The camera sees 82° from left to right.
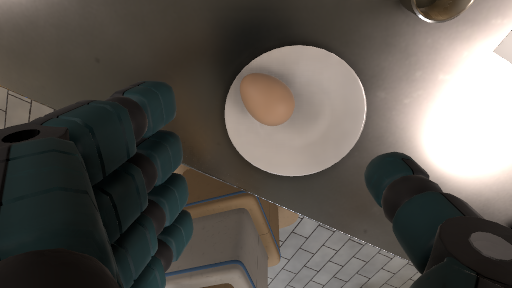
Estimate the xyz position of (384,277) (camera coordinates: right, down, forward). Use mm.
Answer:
(768, 798, 1750)

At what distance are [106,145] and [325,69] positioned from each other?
0.704ft

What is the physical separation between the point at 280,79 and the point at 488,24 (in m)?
0.189

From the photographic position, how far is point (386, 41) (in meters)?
0.270

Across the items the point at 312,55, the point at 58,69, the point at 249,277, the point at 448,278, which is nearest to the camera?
the point at 448,278

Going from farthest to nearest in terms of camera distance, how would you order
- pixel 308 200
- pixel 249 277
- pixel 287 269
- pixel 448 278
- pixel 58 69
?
pixel 287 269 → pixel 249 277 → pixel 308 200 → pixel 58 69 → pixel 448 278

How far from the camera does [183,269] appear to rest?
77.6 centimetres

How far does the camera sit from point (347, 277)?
69.48 inches

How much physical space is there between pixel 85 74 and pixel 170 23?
10.6 centimetres

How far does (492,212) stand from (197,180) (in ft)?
2.929

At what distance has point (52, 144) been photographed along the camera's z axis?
0.265ft

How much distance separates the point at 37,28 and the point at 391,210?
336mm

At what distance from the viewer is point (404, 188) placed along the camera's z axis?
137mm

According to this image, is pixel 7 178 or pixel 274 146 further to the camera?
pixel 274 146

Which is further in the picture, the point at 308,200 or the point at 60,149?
the point at 308,200

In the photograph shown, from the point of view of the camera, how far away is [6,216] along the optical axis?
5.4 centimetres

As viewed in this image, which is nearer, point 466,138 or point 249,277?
point 466,138

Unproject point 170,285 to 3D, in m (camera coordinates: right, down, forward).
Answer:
(-0.221, 0.366, 0.757)

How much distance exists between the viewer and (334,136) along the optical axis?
306 millimetres

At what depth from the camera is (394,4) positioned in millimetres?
255

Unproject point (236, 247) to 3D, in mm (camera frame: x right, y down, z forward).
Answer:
(-53, 279, 789)

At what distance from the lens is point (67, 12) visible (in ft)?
0.885

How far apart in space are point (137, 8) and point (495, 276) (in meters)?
0.300
